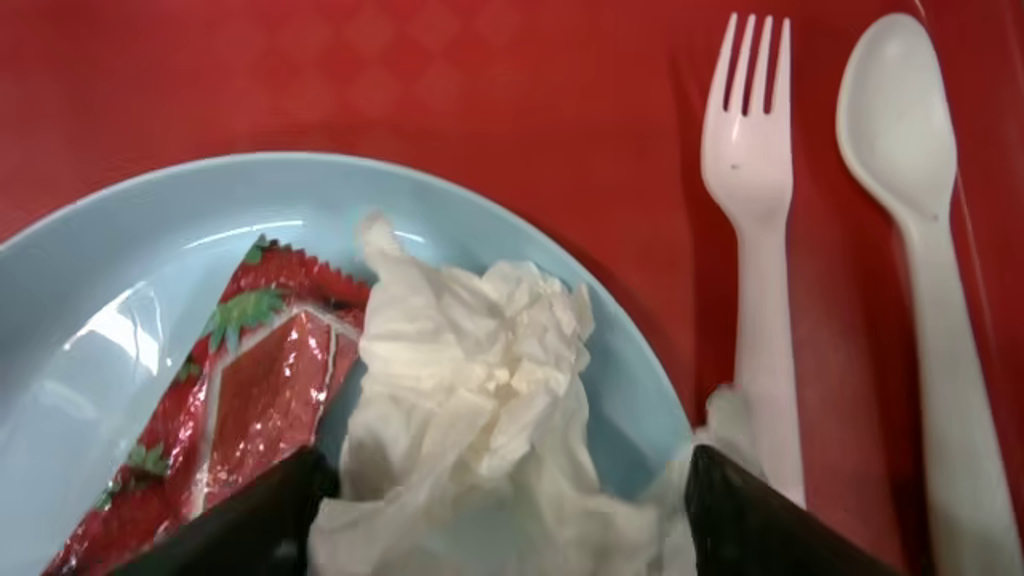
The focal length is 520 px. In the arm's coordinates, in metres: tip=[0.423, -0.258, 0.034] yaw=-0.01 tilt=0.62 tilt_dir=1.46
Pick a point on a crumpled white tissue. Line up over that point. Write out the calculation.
Crumpled white tissue: at (464, 402)
Where the gripper would land: (507, 470)
Offset right in the picture ≈ -0.008 m
Offset up in the picture ≈ 0.013 m
Picture right, in the arm's axes = (cos(yaw), sin(yaw)) = (cos(-0.01), sin(-0.01)) = (1.000, -0.010)
Picture up, in the arm's axes = (-sin(yaw), cos(yaw)) = (0.010, 1.000)
Move = offset right · picture right + offset up · picture up = -0.008 · (1.000, -0.010) + 0.013 · (0.010, 1.000) = (-0.008, 0.013) m
New position = tip + move = (0.423, -0.258) + (-0.008, 0.013) = (0.415, -0.245) m
Distance to move = √((-0.008)² + 0.013²) = 0.015 m
Lined up before moving (within 0.02 m)? 0.015 < 0.02, so yes
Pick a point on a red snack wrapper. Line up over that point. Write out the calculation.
Red snack wrapper: at (240, 384)
Where the gripper would land: (507, 470)
Offset right in the picture ≈ -0.057 m
Offset up in the picture ≈ 0.015 m
Picture right, in the arm's axes = (cos(yaw), sin(yaw)) = (cos(-0.01), sin(-0.01)) = (1.000, -0.010)
Picture up, in the arm's axes = (-sin(yaw), cos(yaw)) = (0.010, 1.000)
Move = offset right · picture right + offset up · picture up = -0.057 · (1.000, -0.010) + 0.015 · (0.010, 1.000) = (-0.057, 0.016) m
New position = tip + move = (0.423, -0.258) + (-0.057, 0.016) = (0.366, -0.242) m
Distance to move = √((-0.057)² + 0.016²) = 0.059 m
Lined up before moving (within 0.02 m)? 0.059 ≥ 0.02, so no
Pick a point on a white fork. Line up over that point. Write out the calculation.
White fork: at (749, 210)
Where the gripper would land: (507, 470)
Offset right in the picture ≈ 0.067 m
Offset up in the picture ≈ 0.062 m
Picture right, in the arm's axes = (cos(yaw), sin(yaw)) = (cos(-0.01), sin(-0.01)) = (1.000, -0.010)
Picture up, in the arm's axes = (-sin(yaw), cos(yaw)) = (0.010, 1.000)
Move = offset right · picture right + offset up · picture up = 0.067 · (1.000, -0.010) + 0.062 · (0.010, 1.000) = (0.068, 0.061) m
New position = tip + move = (0.423, -0.258) + (0.068, 0.061) = (0.491, -0.197) m
Distance to move = √(0.068² + 0.061²) = 0.091 m
Lined up before moving (within 0.02 m)? 0.091 ≥ 0.02, so no
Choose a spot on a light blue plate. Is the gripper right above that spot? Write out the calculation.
Light blue plate: at (96, 320)
Where the gripper would land: (507, 470)
Offset right in the picture ≈ -0.098 m
Offset up in the picture ≈ 0.030 m
Picture right, in the arm's axes = (cos(yaw), sin(yaw)) = (cos(-0.01), sin(-0.01)) = (1.000, -0.010)
Picture up, in the arm's axes = (-sin(yaw), cos(yaw)) = (0.010, 1.000)
Move = offset right · picture right + offset up · picture up = -0.098 · (1.000, -0.010) + 0.030 · (0.010, 1.000) = (-0.098, 0.031) m
New position = tip + move = (0.423, -0.258) + (-0.098, 0.031) = (0.325, -0.227) m
Distance to move = √((-0.098)² + 0.031²) = 0.103 m
Lined up (within 0.02 m)? 0.103 ≥ 0.02, so no
